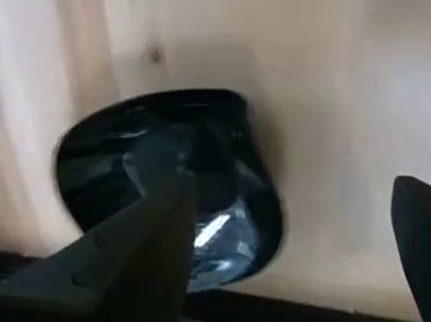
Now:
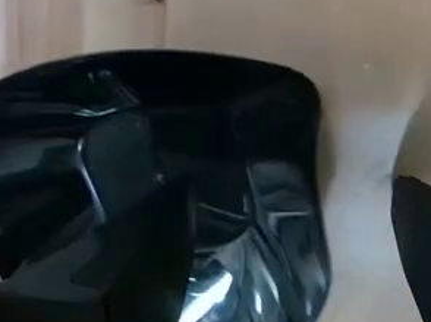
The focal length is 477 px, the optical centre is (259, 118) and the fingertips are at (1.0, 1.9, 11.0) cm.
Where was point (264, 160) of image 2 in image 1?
[237, 147]
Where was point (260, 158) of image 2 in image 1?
[234, 146]
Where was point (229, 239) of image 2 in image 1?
[225, 206]
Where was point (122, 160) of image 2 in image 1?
[154, 161]
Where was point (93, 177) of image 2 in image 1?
[139, 175]
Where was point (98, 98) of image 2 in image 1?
[133, 125]
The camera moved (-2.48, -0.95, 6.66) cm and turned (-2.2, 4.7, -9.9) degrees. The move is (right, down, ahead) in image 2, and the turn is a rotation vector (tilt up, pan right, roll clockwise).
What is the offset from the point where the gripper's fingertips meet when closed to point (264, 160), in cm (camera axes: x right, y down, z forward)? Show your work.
In image 1: (237, 147)
Lens distortion: small
Corrected for the turn = (237, 147) rotated by (2.2, -4.7, 9.9) degrees = (195, 121)
Disparity in x = 195 − 264 = -69 px
Pixels from centre = 195 − 259 = -64 px
Depth = (focal length × move right − pixels from centre × move ahead) ÷ disparity = (477 × (-2.48) − (-64) × 6.66) ÷ (-69) = (-1182.96 − (-426.24)) ÷ (-69) = -756.72 ÷ (-69) = 11.0 cm
Right of the camera = (x − centre x) × depth ÷ focal length = (264 − 259) × 11.0 ÷ 477 = 0.1 cm
Down from the camera = (y − centre y) × depth ÷ focal length = (160 − 118) × 11.0 ÷ 477 = 1.0 cm
From the fingertips = (right, down, depth) − fingertips = (0.1, 1.0, 11.0) − (1.0, 1.9, 11.0) = (-0.9, -0.9, 0.0) cm
Would the fingertips close on that exact spot? yes
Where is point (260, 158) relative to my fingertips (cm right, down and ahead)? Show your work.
In image 1: (234, 146)
Lens distortion: small
Corrected for the turn = (234, 146) rotated by (2.2, -4.7, 9.9) degrees = (192, 120)
Disparity in x = 192 − 260 = -68 px
Pixels from centre = 192 − 259 = -67 px
Depth = (focal length × move right − pixels from centre × move ahead) ÷ disparity = (477 × (-2.48) − (-67) × 6.66) ÷ (-68) = (-1182.96 − (-446.22)) ÷ (-68) = -736.74 ÷ (-68) = 10.8 cm
Right of the camera = (x − centre x) × depth ÷ focal length = (260 − 259) × 10.8 ÷ 477 = 0.0 cm
Down from the camera = (y − centre y) × depth ÷ focal length = (158 − 118) × 10.8 ÷ 477 = 0.9 cm
From the fingertips = (right, down, depth) − fingertips = (0.0, 0.9, 10.8) − (1.0, 1.9, 11.0) = (-1.0, -1.0, -0.2) cm
Would the fingertips close on that exact spot? yes
